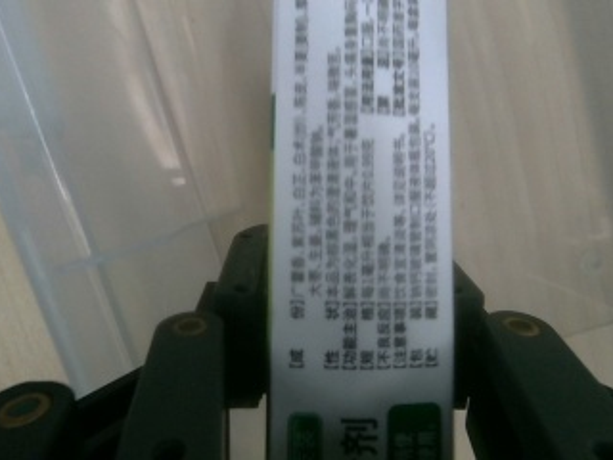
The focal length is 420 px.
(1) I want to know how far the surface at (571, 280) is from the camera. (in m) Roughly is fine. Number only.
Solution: 0.18
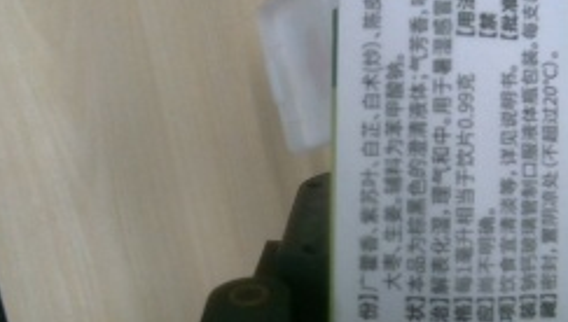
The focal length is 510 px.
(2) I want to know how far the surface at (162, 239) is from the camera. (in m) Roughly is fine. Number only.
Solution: 0.30
